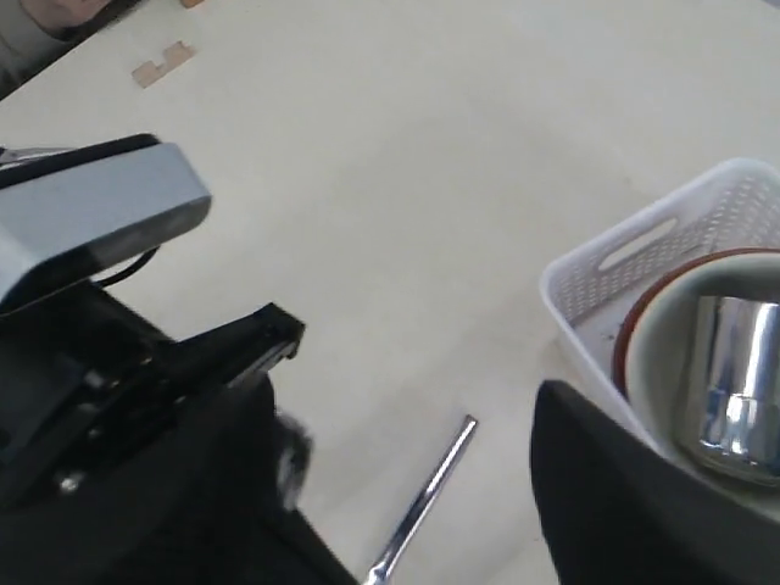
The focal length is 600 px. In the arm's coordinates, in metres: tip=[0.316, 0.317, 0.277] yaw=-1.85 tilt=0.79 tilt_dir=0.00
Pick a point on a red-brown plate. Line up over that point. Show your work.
Red-brown plate: pixel (624, 343)
Where the gripper would land: (499, 493)
Gap right in the image: about 0.080 m
Gap up in the image: about 0.081 m
Image right, in the arm's axes = (cos(yaw), sin(yaw)) = (cos(-1.85), sin(-1.85)) = (-0.276, -0.961)
Image up, in the arm's axes = (-sin(yaw), cos(yaw)) = (0.961, -0.276)
Move = gap right * image right + gap up * image up = 0.080 * (-0.276, -0.961) + 0.081 * (0.961, -0.276) = (0.056, -0.099) m
New position = tip + move = (0.316, 0.317) + (0.056, -0.099) = (0.372, 0.218) m
Distance to move = sqrt(0.056^2 + (-0.099)^2) = 0.114 m
Lined up already (within 0.02 m)? 0.114 >= 0.02, so no
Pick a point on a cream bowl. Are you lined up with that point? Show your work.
Cream bowl: pixel (664, 354)
Where the gripper would land: (499, 493)
Gap right in the image: about 0.095 m
Gap up in the image: about 0.068 m
Image right, in the arm's axes = (cos(yaw), sin(yaw)) = (cos(-1.85), sin(-1.85)) = (-0.276, -0.961)
Image up, in the arm's axes = (-sin(yaw), cos(yaw)) = (0.961, -0.276)
Move = gap right * image right + gap up * image up = 0.095 * (-0.276, -0.961) + 0.068 * (0.961, -0.276) = (0.039, -0.110) m
New position = tip + move = (0.316, 0.317) + (0.039, -0.110) = (0.355, 0.207) m
Distance to move = sqrt(0.039^2 + (-0.110)^2) = 0.117 m
Lined up (within 0.02 m)? 0.117 >= 0.02, so no
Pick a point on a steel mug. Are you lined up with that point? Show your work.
Steel mug: pixel (731, 379)
Where the gripper would land: (499, 493)
Gap right in the image: about 0.117 m
Gap up in the image: about 0.048 m
Image right, in the arm's axes = (cos(yaw), sin(yaw)) = (cos(-1.85), sin(-1.85)) = (-0.276, -0.961)
Image up, in the arm's axes = (-sin(yaw), cos(yaw)) = (0.961, -0.276)
Move = gap right * image right + gap up * image up = 0.117 * (-0.276, -0.961) + 0.048 * (0.961, -0.276) = (0.014, -0.126) m
New position = tip + move = (0.316, 0.317) + (0.014, -0.126) = (0.330, 0.191) m
Distance to move = sqrt(0.014^2 + (-0.126)^2) = 0.127 m
Lined up (within 0.02 m)? 0.127 >= 0.02, so no
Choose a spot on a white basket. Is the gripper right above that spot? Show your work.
White basket: pixel (634, 256)
Where the gripper would land: (499, 493)
Gap right in the image: about 0.091 m
Gap up in the image: about 0.134 m
Image right, in the arm's axes = (cos(yaw), sin(yaw)) = (cos(-1.85), sin(-1.85)) = (-0.276, -0.961)
Image up, in the arm's axes = (-sin(yaw), cos(yaw)) = (0.961, -0.276)
Move = gap right * image right + gap up * image up = 0.091 * (-0.276, -0.961) + 0.134 * (0.961, -0.276) = (0.104, -0.124) m
New position = tip + move = (0.316, 0.317) + (0.104, -0.124) = (0.420, 0.193) m
Distance to move = sqrt(0.104^2 + (-0.124)^2) = 0.162 m
Lined up (within 0.02 m)? 0.162 >= 0.02, so no
